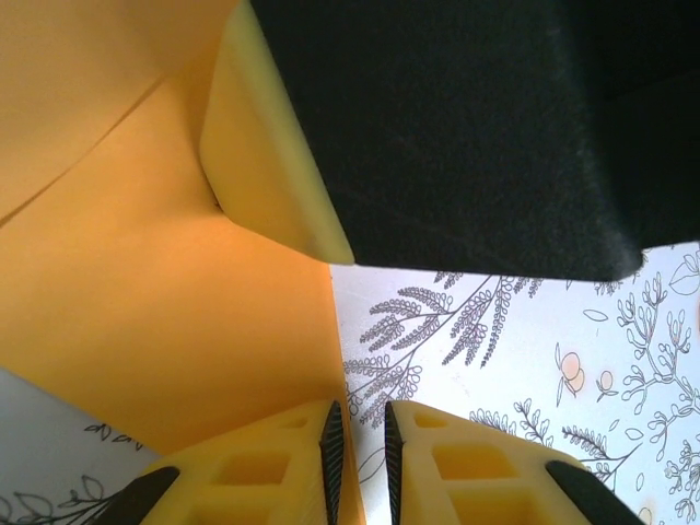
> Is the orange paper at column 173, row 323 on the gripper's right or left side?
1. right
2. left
2.
